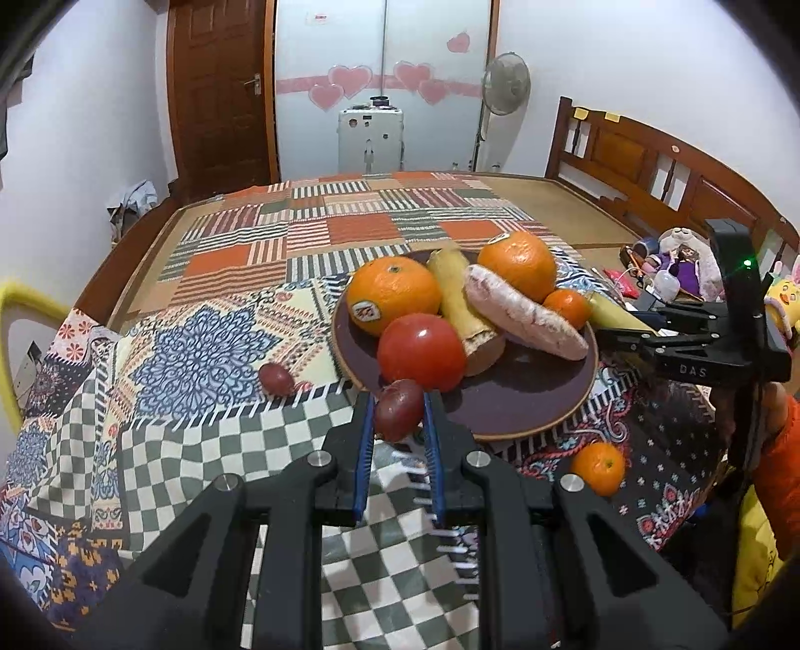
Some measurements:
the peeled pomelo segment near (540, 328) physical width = 0.023 m
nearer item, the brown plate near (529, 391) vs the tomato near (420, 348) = the tomato
